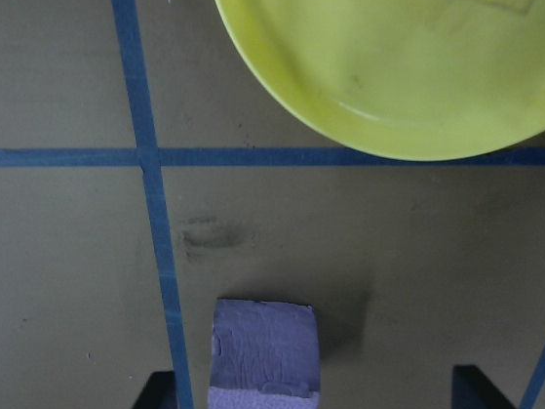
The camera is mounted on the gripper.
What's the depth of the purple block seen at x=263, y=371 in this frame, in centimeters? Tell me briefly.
Depth: 22.2 cm.
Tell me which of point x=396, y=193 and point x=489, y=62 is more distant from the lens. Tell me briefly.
Point x=396, y=193 lies farther out.
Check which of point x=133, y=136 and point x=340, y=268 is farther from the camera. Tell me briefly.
It's point x=340, y=268.
